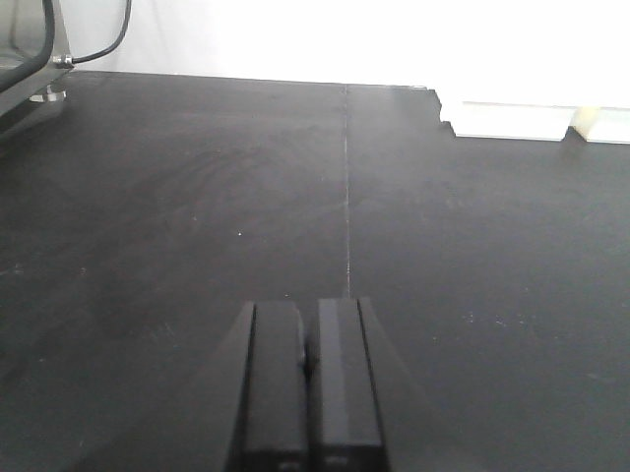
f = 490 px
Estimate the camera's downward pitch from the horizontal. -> about 35°
